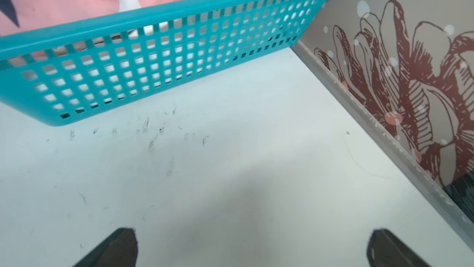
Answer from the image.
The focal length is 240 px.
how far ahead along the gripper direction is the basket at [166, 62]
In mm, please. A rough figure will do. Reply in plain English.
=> The axial distance from the jaws to the basket at [166, 62] is 153 mm.
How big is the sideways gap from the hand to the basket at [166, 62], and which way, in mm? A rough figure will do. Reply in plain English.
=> The left/right displacement of the basket at [166, 62] relative to the tool tip is 78 mm to the left.
